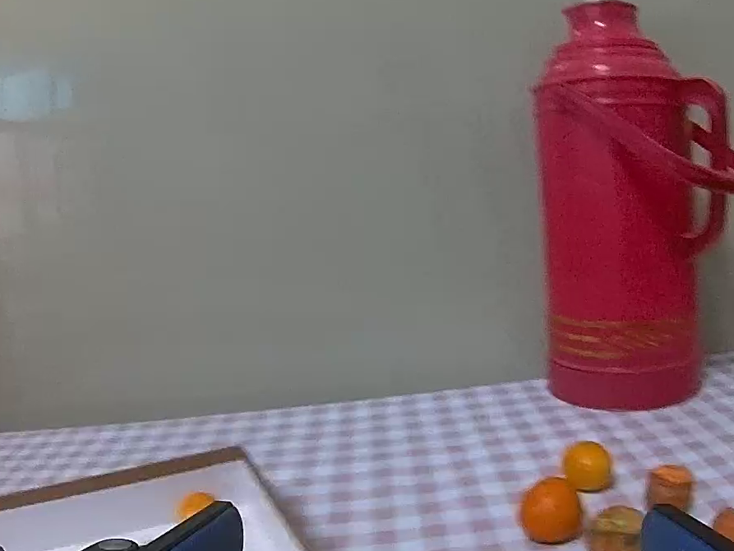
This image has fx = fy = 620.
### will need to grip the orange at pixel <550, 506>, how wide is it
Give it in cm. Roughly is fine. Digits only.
4

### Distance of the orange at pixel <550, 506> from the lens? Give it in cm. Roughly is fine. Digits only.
34

